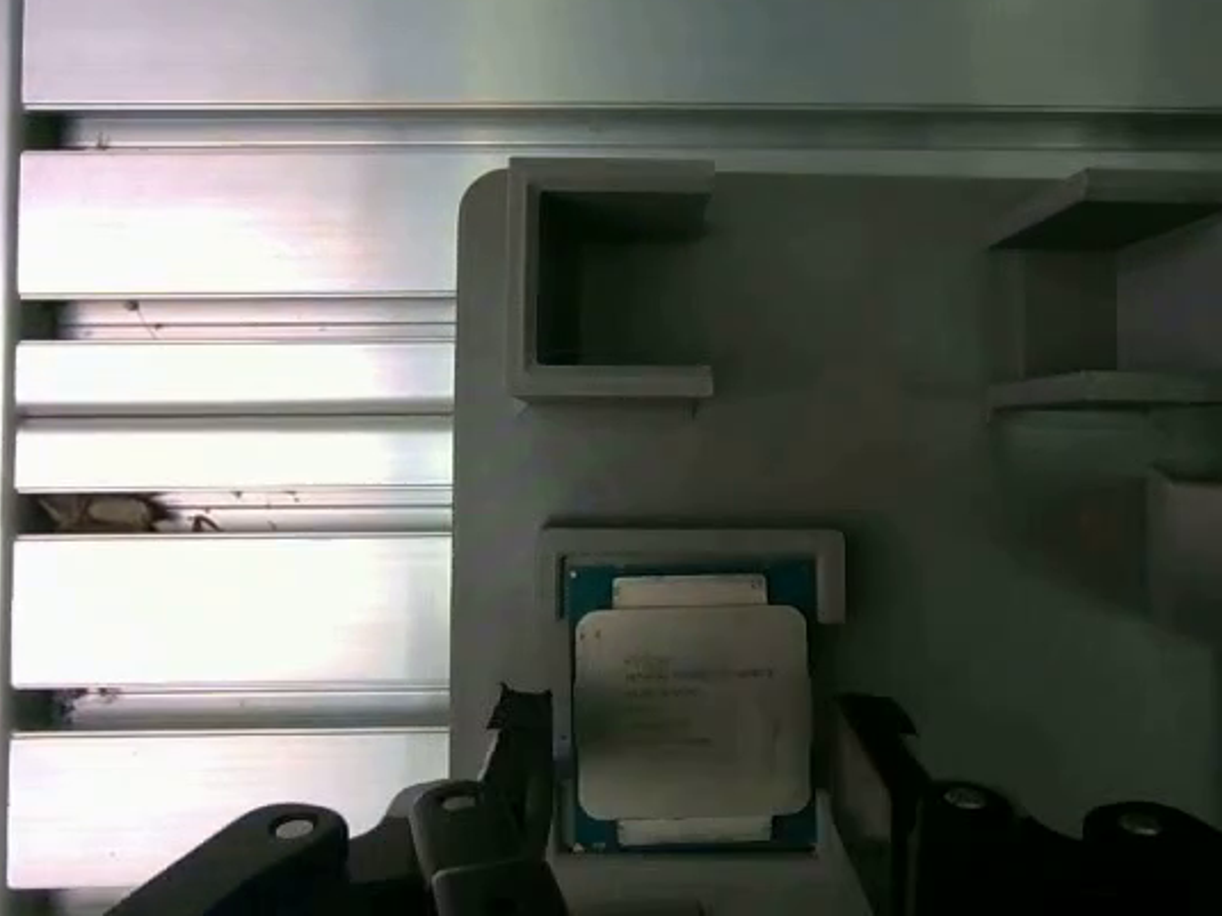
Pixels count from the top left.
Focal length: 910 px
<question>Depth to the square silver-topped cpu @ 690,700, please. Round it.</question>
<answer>16 cm.</answer>
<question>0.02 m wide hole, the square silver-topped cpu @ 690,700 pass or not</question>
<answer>no</answer>
